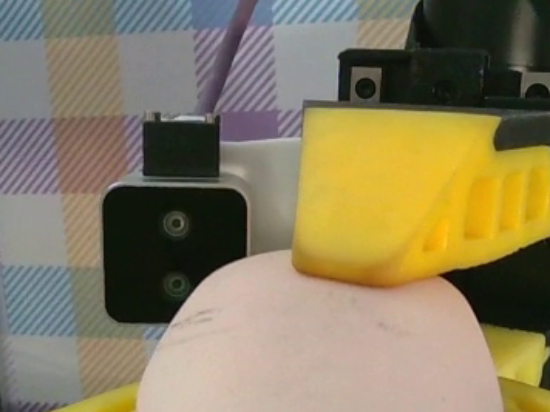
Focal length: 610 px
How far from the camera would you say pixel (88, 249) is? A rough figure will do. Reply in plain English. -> Approximately 73 cm.
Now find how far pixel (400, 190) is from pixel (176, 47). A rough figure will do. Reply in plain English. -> Roughly 60 cm in a straight line.
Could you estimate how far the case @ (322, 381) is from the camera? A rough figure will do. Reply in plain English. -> I'd estimate 6 cm.
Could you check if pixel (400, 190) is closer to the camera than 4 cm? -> no
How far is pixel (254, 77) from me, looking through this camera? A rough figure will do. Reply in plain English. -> Somewhere near 64 cm.
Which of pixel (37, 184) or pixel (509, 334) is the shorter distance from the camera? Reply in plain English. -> The closer one is pixel (509, 334).
